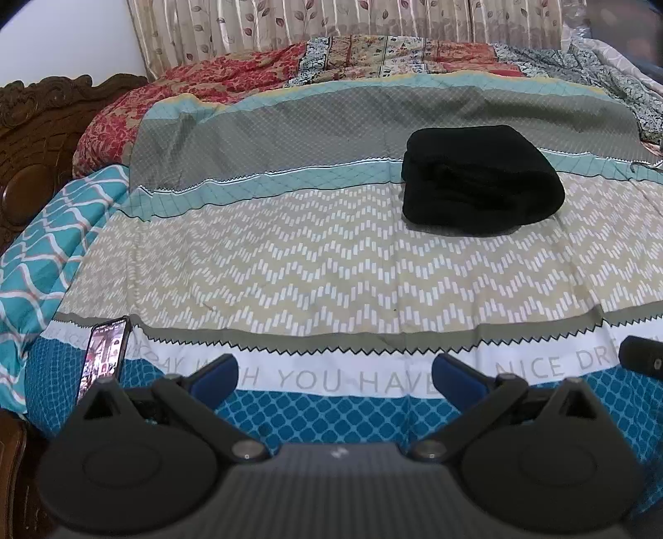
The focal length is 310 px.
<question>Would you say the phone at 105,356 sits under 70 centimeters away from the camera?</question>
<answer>Yep</answer>
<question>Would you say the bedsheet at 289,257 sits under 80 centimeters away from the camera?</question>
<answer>Yep</answer>
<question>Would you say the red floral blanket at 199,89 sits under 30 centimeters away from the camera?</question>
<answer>Nope</answer>
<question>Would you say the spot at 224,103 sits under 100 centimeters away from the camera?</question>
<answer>Yep</answer>
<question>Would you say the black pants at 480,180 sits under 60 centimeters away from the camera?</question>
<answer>Yep</answer>
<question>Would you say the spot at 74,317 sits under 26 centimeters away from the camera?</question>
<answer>Nope</answer>
